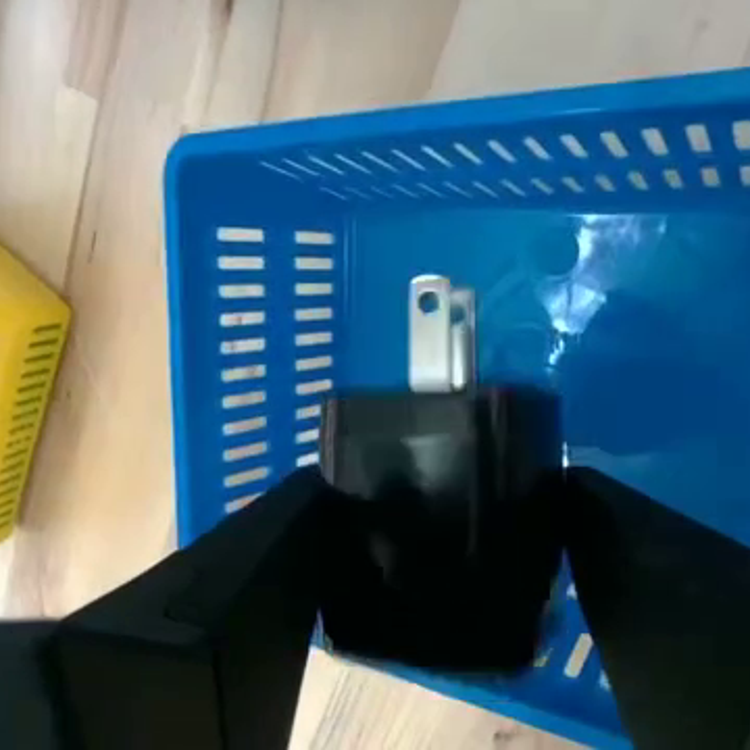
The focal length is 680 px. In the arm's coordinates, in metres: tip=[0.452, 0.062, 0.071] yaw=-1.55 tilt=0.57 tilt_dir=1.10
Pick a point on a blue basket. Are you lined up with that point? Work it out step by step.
Blue basket: at (592, 115)
Spot straight below the gripper: (450, 499)
Gap right in the picture ~ 0.018 m
Gap up in the picture ~ 0.062 m
Picture right, in the arm's axes = (cos(yaw), sin(yaw)) = (cos(-1.55), sin(-1.55)) = (0.021, -1.000)
Picture up, in the arm's axes = (-sin(yaw), cos(yaw)) = (1.000, 0.021)
Move = gap right * picture right + gap up * picture up = 0.018 * (0.021, -1.000) + 0.062 * (1.000, 0.021) = (0.062, -0.017) m
Goal = tip + move = (0.452, 0.062) + (0.062, -0.017) = (0.514, 0.045) m
Distance to move = sqrt(0.062**2 + (-0.017)**2) = 0.064 m
Lined up (within 0.02 m)? 0.064 >= 0.02, so no
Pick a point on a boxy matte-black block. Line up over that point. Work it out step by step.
Boxy matte-black block: at (442, 451)
Spot straight below the gripper: (450, 499)
Gap right in the picture ~ 0.007 m
Gap up in the picture ~ 0.012 m
Picture right, in the arm's axes = (cos(yaw), sin(yaw)) = (cos(-1.55), sin(-1.55)) = (0.021, -1.000)
Picture up, in the arm's axes = (-sin(yaw), cos(yaw)) = (1.000, 0.021)
Move = gap right * picture right + gap up * picture up = 0.007 * (0.021, -1.000) + 0.012 * (1.000, 0.021) = (0.012, -0.007) m
Goal = tip + move = (0.452, 0.062) + (0.012, -0.007) = (0.464, 0.055) m
Distance to move = sqrt(0.012**2 + (-0.007)**2) = 0.014 m
Lined up already (within 0.02 m)? 0.014 < 0.02, so yes
